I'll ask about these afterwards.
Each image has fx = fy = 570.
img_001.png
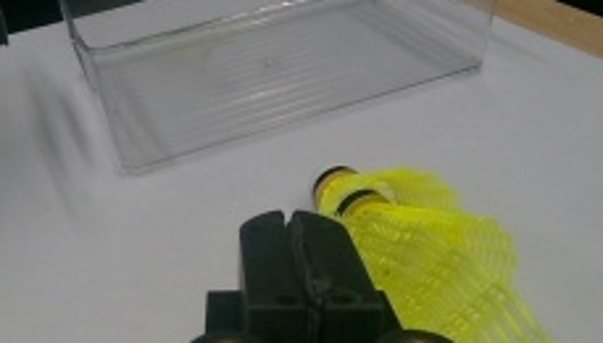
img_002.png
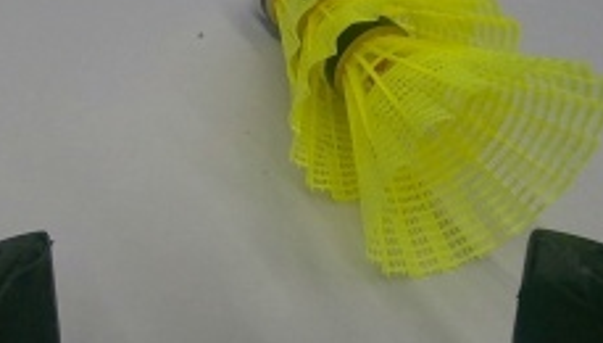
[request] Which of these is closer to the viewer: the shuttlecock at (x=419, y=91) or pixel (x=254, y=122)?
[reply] the shuttlecock at (x=419, y=91)
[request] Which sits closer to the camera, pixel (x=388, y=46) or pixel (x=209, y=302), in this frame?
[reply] pixel (x=209, y=302)
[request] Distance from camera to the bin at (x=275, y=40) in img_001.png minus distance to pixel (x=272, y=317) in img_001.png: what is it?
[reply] ~24.1 centimeters
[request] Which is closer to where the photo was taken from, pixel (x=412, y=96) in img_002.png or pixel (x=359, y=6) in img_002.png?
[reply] pixel (x=412, y=96) in img_002.png
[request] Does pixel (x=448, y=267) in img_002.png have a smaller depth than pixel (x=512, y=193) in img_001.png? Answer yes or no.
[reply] yes
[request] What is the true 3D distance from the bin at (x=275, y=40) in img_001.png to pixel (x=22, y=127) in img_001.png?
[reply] ~18.3 centimeters
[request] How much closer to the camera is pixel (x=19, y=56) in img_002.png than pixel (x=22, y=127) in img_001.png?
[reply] 18.9 centimeters
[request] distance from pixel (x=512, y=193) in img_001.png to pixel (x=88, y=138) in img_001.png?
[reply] ~25.0 centimeters
